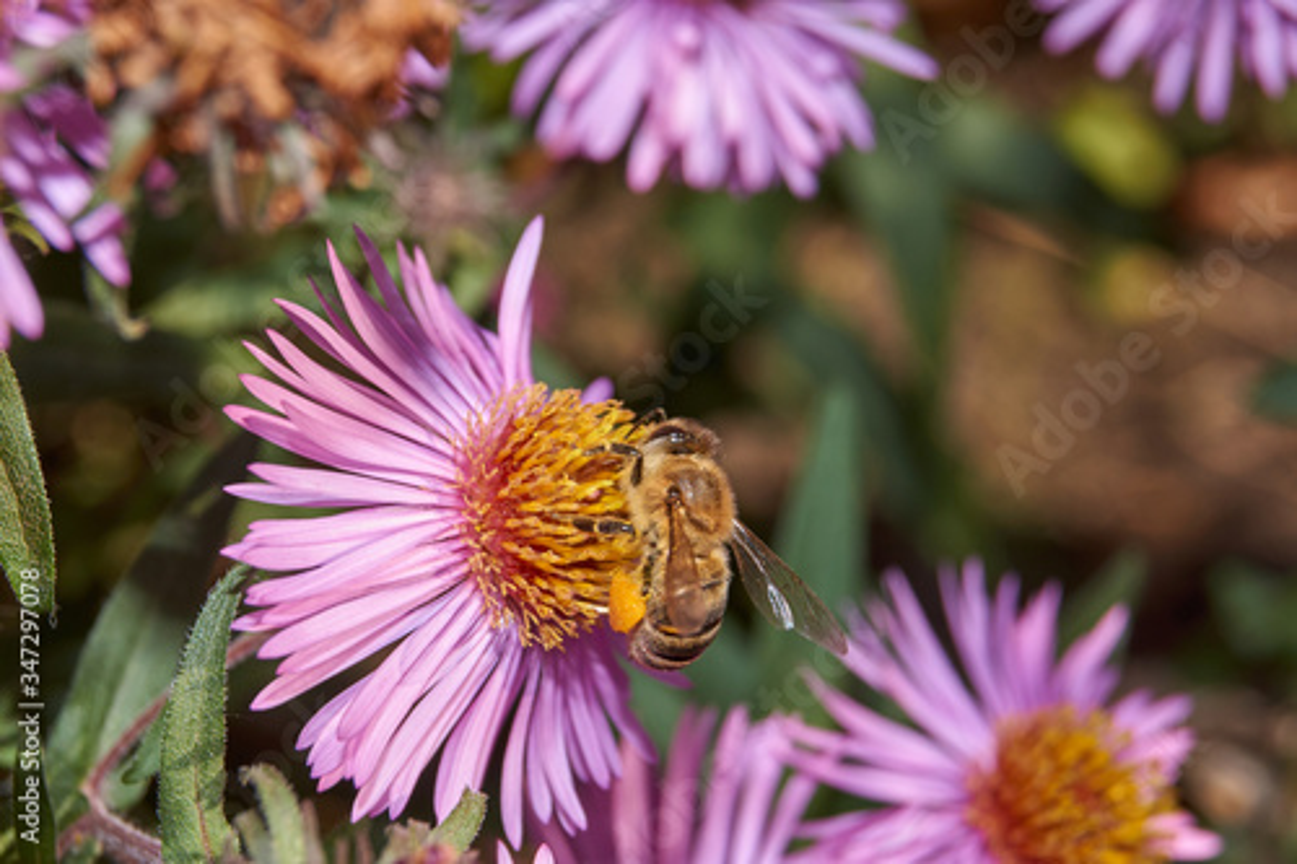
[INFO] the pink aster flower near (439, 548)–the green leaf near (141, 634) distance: 0.016 meters
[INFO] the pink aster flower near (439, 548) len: 0.030 meters
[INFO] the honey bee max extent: 0.015 meters
